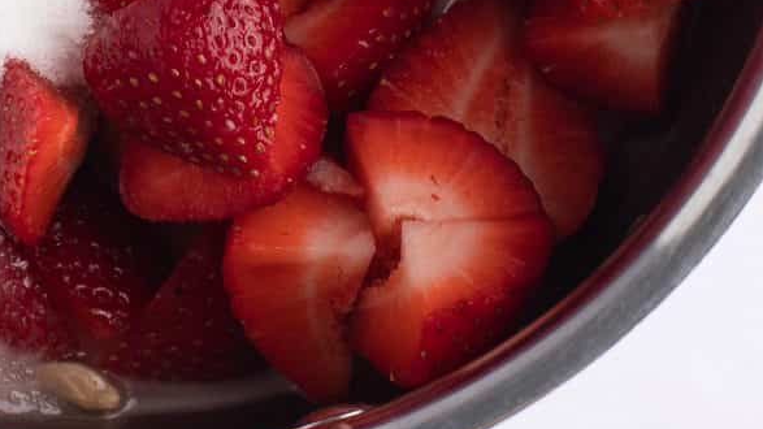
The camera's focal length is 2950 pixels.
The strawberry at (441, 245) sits 33.5 cm from the camera.
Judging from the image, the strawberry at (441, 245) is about 2.9 cm long.
